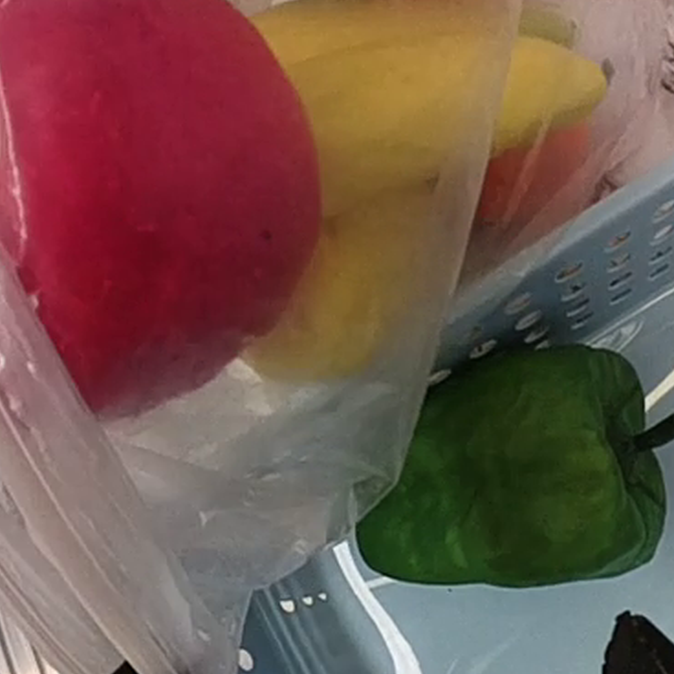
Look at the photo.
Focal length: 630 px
[request] find the forward offset of the pepper at column 530, row 486 from the fingertips along the approach axis
[millimeters]
[reply] Roughly 55mm
[request] How should I move — left/right, up/down — so the gripper aims at the red apple at column 138, row 151? [millimeters]
[reply] Left 31mm, up 79mm
[request] Please report the left/right offset of the pepper at column 530, row 486 from the gripper. [millimeters]
[reply] Right 33mm
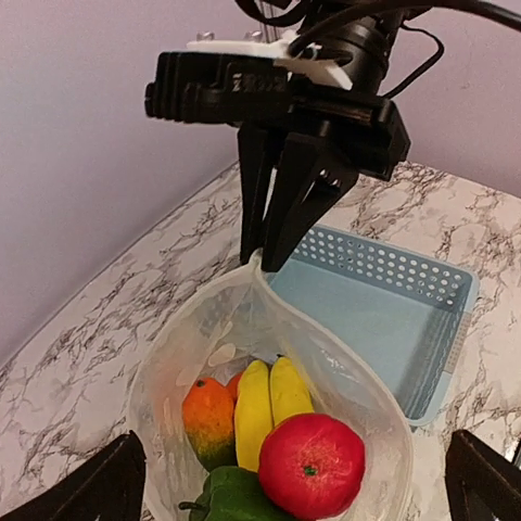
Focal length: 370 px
[request] find the forward offset of the red apple at column 313, row 455 from the fingertips along the approach axis
[millimeters]
[reply] Roughly 72mm
[request] How should I move — left/right, up/down — so the gripper aims at the pepper at column 233, row 496? [millimeters]
[reply] Left 39mm, down 141mm
[request] Please report the left/right offset of the banana at column 253, row 407 from the gripper. [millimeters]
[reply] Left 31mm
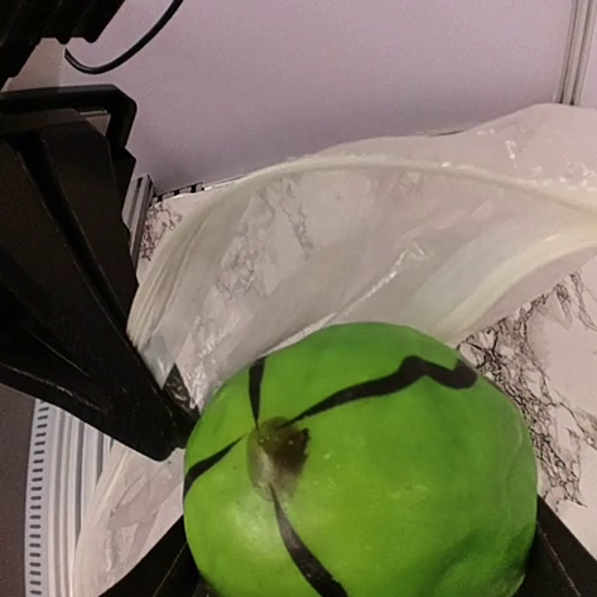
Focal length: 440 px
[request] How should I move — left/right, up/down — so the gripper aims at the food at column 360, row 467? [millimeters]
[reply] Right 0mm, up 39mm
